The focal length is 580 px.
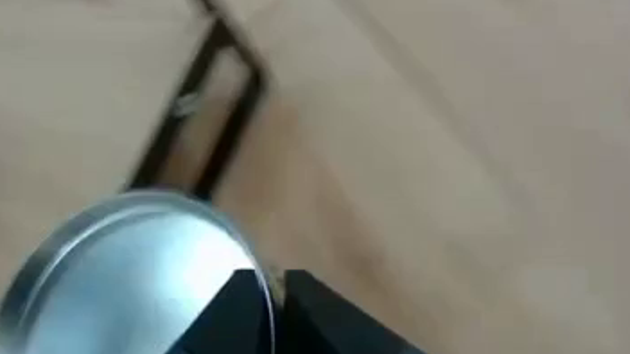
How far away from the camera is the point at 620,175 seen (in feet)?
0.640

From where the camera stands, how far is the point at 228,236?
11.7 centimetres

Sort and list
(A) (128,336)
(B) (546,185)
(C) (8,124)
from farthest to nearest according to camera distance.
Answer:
(C) (8,124) → (B) (546,185) → (A) (128,336)

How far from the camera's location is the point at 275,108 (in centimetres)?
24.1

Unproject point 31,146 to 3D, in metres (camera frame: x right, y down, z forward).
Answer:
(-0.110, -0.012, 0.211)

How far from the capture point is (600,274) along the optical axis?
185 millimetres

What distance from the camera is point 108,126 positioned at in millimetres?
203

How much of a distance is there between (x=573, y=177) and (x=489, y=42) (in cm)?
5.9

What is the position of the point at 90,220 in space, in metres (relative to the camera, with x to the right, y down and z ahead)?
(-0.051, 0.010, 0.126)

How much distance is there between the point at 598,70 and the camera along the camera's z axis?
0.210m

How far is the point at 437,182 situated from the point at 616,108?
0.193 feet

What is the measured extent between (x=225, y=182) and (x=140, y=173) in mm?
46

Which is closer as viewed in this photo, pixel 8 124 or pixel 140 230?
pixel 140 230

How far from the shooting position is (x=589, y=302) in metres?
0.183

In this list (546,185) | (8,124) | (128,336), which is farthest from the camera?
(8,124)

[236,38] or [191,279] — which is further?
[236,38]

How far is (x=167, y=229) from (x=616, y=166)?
0.145 meters

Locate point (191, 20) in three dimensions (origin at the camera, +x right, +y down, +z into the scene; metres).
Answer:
(-0.046, -0.057, 0.211)

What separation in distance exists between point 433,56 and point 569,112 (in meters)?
0.051

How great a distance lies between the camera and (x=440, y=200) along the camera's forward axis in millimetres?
207

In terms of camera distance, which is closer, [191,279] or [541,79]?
[191,279]

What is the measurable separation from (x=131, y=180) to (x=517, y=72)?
0.456ft

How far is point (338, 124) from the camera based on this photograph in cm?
23.0
